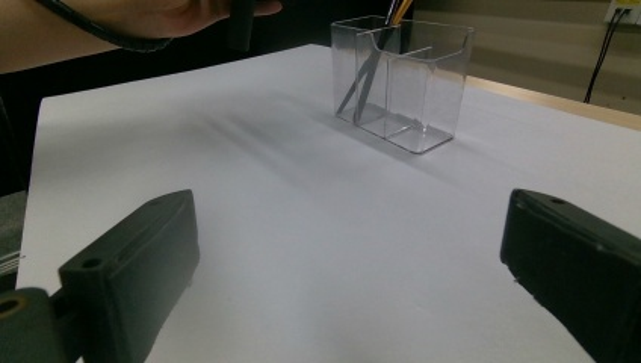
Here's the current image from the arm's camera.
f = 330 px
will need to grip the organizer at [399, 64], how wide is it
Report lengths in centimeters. 13.3 cm
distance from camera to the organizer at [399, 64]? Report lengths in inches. 10.9 in
